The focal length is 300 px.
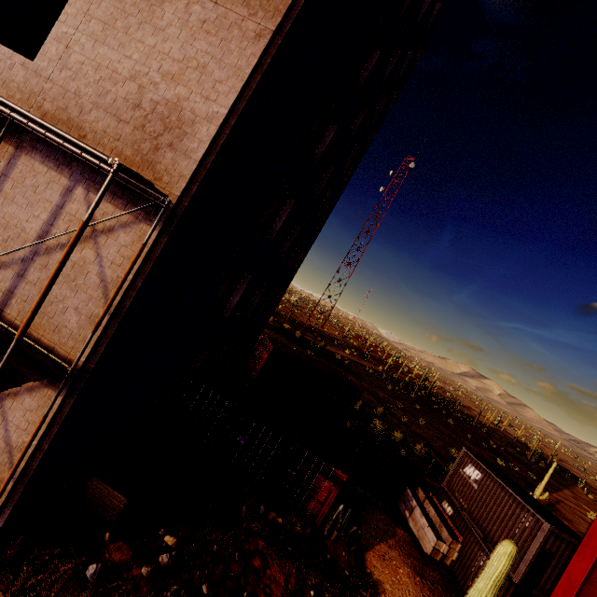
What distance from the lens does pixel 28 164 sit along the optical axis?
6.55 m

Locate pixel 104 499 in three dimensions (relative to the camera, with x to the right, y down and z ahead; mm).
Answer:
(-5185, 5385, 7996)

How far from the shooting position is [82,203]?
21.0 ft

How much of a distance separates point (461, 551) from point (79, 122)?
70.7 feet

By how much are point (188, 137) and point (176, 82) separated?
1.25 meters

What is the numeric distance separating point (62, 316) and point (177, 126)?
4.72 meters

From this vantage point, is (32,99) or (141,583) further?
(141,583)

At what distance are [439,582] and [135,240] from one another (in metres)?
17.4

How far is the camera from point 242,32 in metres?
6.30

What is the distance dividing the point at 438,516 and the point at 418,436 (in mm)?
39916

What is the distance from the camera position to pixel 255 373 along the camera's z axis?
15.4 meters

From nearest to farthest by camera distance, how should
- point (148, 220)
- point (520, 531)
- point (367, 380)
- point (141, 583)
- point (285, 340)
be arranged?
point (148, 220) → point (141, 583) → point (520, 531) → point (285, 340) → point (367, 380)

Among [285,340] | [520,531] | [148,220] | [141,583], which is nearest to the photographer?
[148,220]

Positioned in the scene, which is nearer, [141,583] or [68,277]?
[68,277]

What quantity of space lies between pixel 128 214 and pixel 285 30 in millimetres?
5173

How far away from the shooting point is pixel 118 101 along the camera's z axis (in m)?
6.46

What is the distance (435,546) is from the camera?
46.5 feet

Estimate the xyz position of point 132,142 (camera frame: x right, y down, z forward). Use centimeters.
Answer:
(-354, -334, 639)

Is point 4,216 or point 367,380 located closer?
point 4,216

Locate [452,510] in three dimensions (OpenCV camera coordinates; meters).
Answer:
(8.32, 11.44, 16.09)

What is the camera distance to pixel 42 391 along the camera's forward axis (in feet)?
20.6

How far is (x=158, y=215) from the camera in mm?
6266

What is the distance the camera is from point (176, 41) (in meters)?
6.41
